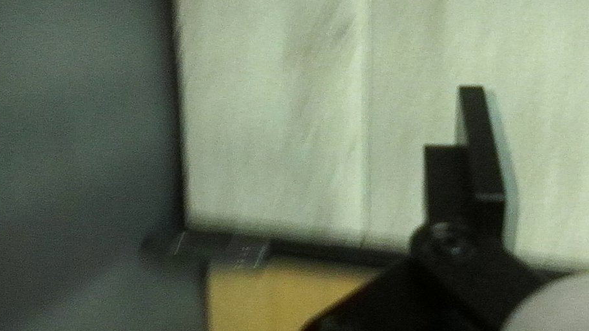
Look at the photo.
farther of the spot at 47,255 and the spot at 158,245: The spot at 158,245.
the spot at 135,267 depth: 57.2 cm.
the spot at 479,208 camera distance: 10.7 cm.
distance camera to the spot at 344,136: 53.0 cm.
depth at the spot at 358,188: 53.8 cm.
